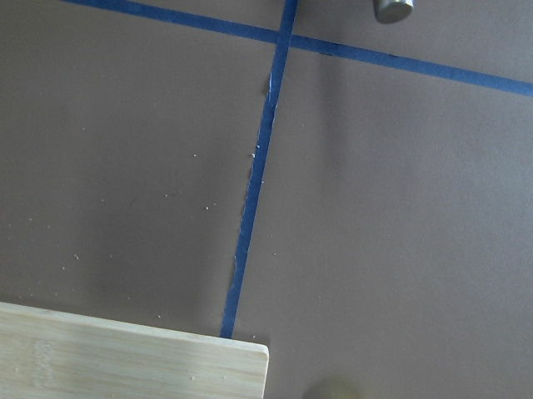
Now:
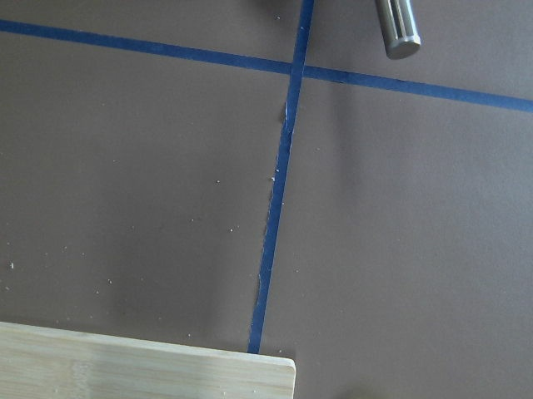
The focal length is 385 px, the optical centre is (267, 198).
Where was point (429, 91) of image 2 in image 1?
[423, 69]
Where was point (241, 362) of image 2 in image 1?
[211, 347]
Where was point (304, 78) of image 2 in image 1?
[291, 48]
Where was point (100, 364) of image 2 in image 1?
[63, 343]
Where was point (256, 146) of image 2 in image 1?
[237, 120]
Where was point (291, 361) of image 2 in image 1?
[265, 347]
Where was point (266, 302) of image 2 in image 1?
[241, 285]
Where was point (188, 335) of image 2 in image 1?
[158, 316]
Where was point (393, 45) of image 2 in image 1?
[382, 6]
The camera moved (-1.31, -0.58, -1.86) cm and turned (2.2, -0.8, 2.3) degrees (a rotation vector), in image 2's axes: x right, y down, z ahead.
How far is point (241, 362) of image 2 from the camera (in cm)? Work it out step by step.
Same point in image 1: (211, 347)
Lens distortion: small
Without the rotation = (211, 347) rotated by (-2.2, 0.8, -2.3) degrees = (222, 366)
Shift in x = 222 - 241 = -19 px
Pixels from centre = 222 - 267 = -45 px
Depth = (focal length * move right - pixels from centre * move ahead) / shift = (385 * (-1.31) - (-45) * (-1.86)) / (-19) = (-504.35 - 83.7) / (-19) = -588.05 / (-19) = 30.9 cm
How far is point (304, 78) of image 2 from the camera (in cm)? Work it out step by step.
Same point in image 1: (291, 48)
Lens distortion: small
Without the rotation = (291, 48) rotated by (-2.2, 0.8, -2.3) degrees = (290, 64)
Shift in x = 290 - 304 = -14 px
Pixels from centre = 290 - 267 = 23 px
Depth = (focal length * move right - pixels from centre * move ahead) / shift = (385 * (-1.31) - 23 * (-1.86)) / (-14) = (-504.35 - (-42.78)) / (-14) = -461.57 / (-14) = 33.0 cm
